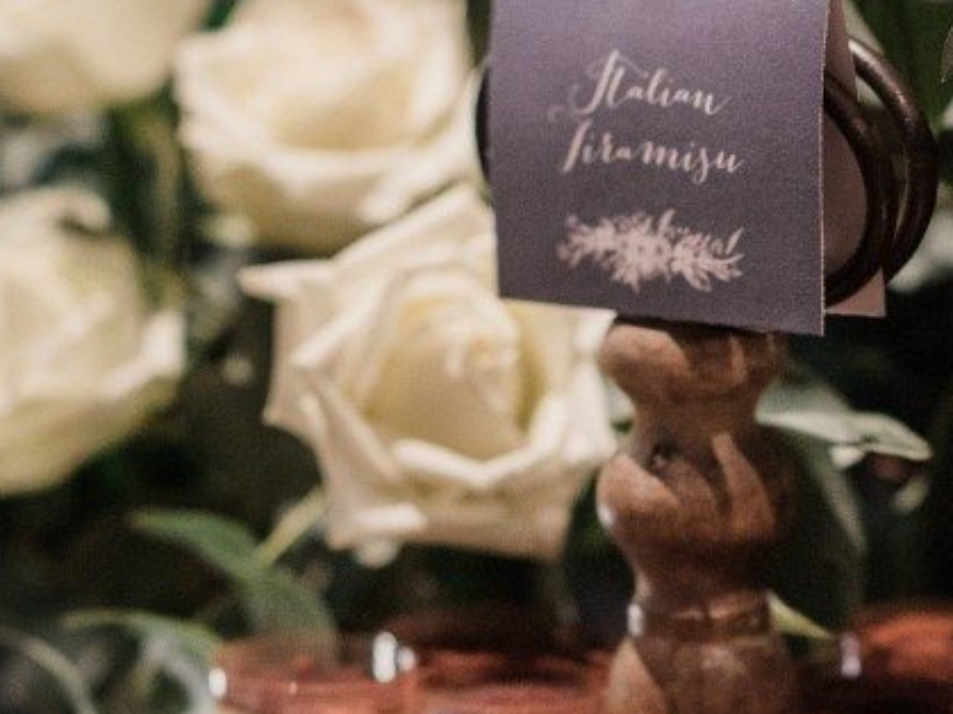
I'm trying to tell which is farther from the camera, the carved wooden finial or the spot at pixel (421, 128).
The spot at pixel (421, 128) lies farther out.

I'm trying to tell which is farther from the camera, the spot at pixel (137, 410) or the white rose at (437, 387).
The spot at pixel (137, 410) lies farther out.

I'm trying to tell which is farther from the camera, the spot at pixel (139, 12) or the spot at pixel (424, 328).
The spot at pixel (139, 12) lies farther out.

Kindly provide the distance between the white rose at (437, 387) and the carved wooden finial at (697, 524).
It comes to 10.8 cm.

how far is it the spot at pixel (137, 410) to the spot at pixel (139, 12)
Close to 12.8 cm.

